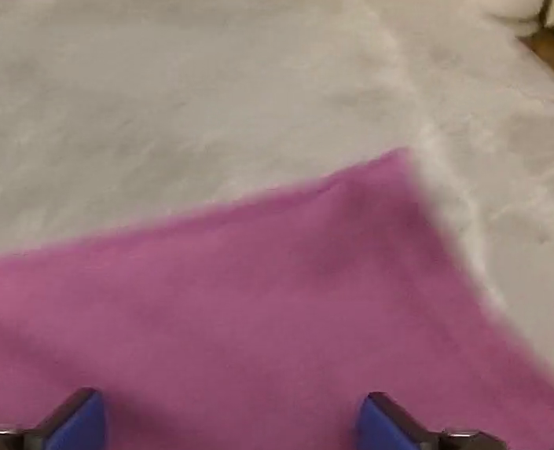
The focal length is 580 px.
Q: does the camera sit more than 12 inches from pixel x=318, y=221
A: No.
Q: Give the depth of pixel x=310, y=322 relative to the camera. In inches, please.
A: About 6.5 inches.
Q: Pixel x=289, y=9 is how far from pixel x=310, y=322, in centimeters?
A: About 28.1 centimeters.
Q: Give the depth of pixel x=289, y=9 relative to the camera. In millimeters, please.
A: About 383 millimeters.
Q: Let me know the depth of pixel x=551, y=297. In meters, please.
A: About 0.210 meters.
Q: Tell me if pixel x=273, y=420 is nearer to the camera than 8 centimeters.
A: No.
